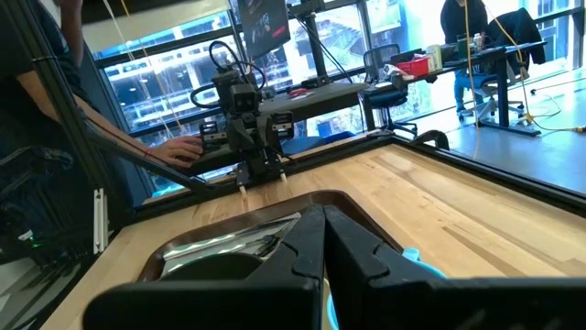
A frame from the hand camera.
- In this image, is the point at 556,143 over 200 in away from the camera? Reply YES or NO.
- NO
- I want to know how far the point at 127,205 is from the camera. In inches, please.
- That's 29.3 in.
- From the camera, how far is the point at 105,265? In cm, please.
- I'd estimate 56.7 cm.
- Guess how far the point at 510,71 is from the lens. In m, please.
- Depth: 2.866 m.
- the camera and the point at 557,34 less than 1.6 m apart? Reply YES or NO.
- NO
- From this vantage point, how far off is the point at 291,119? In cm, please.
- 59.9 cm, roughly.
